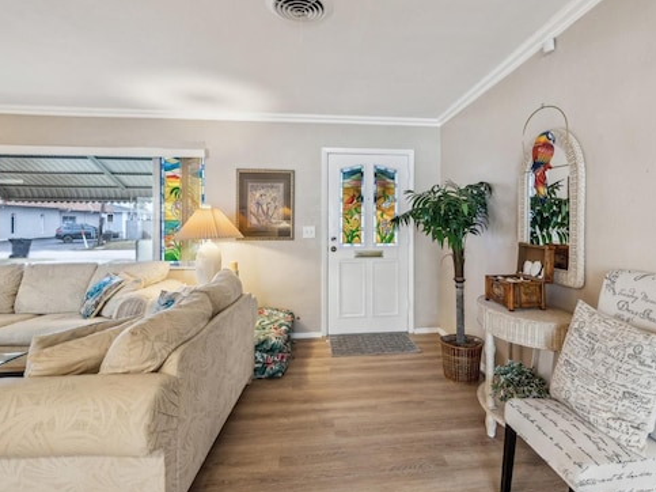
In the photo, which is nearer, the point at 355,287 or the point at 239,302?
the point at 239,302

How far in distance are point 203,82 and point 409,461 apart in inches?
119

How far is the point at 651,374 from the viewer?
1082mm

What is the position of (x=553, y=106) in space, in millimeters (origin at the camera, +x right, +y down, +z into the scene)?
(1308, -805, 1890)

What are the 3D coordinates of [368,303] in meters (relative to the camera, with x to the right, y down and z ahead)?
(0.47, 0.63, 3.87)

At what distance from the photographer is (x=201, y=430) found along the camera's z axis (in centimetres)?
171

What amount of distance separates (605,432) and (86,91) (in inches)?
163

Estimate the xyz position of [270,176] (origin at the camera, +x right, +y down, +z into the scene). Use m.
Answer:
(-0.58, -0.75, 3.76)

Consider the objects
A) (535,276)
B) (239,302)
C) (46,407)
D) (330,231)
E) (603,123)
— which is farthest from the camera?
(330,231)

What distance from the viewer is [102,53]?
2.46m

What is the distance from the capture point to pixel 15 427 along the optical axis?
1.26 metres

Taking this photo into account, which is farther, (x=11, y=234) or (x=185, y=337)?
(x=11, y=234)

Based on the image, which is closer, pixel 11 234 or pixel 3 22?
pixel 3 22

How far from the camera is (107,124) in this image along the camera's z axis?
370 cm

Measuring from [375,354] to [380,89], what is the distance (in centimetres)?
237

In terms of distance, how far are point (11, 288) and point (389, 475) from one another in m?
3.42

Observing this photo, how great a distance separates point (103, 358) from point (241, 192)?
8.17 feet

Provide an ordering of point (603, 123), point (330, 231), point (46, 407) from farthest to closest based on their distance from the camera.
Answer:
point (330, 231)
point (603, 123)
point (46, 407)

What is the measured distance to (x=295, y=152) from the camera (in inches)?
147

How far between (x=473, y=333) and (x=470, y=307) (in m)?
0.22

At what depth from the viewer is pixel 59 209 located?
151 inches

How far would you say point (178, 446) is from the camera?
4.79ft

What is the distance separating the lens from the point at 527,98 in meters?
2.13
